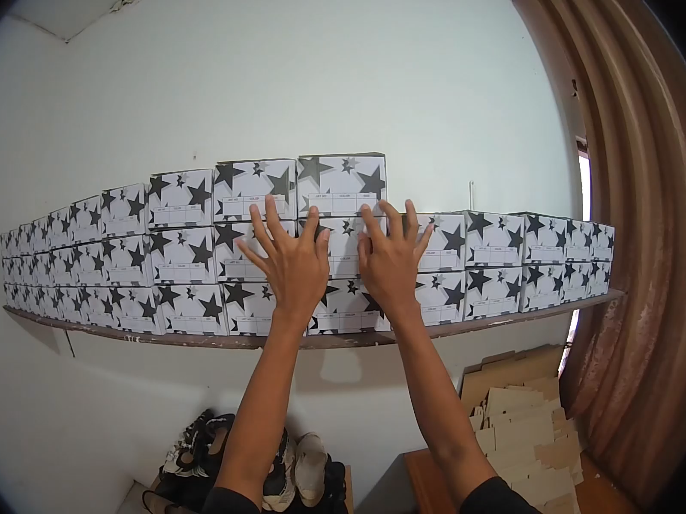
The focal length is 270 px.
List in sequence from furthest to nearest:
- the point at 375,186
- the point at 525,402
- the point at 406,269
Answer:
the point at 525,402
the point at 375,186
the point at 406,269

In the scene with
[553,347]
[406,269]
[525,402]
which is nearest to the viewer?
[406,269]

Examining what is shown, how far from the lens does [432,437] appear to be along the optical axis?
0.996 ft

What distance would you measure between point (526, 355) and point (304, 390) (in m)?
0.839

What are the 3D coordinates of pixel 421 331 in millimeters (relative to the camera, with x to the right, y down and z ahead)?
(111, 103, 350)

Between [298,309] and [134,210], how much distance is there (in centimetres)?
37.7

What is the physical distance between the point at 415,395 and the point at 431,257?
229 mm

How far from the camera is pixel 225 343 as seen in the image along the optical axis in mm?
410

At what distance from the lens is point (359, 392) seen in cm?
78.4

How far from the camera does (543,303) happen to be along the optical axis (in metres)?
0.460

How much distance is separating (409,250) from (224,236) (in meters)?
0.300

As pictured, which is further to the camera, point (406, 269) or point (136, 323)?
point (136, 323)

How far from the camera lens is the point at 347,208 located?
0.418 metres

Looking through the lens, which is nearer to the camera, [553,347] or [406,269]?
[406,269]

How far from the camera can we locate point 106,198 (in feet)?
1.242

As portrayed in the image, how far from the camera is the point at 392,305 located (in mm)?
353

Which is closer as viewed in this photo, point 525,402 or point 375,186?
point 375,186

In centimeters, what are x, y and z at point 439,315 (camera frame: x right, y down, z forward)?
(17.9, 10.7, 45.8)

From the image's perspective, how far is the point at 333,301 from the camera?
443 mm

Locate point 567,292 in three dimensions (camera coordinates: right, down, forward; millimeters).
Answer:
(551, 85, 467)

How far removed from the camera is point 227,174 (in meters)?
0.401

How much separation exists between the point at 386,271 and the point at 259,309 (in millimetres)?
232

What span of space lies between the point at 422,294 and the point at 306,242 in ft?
0.746
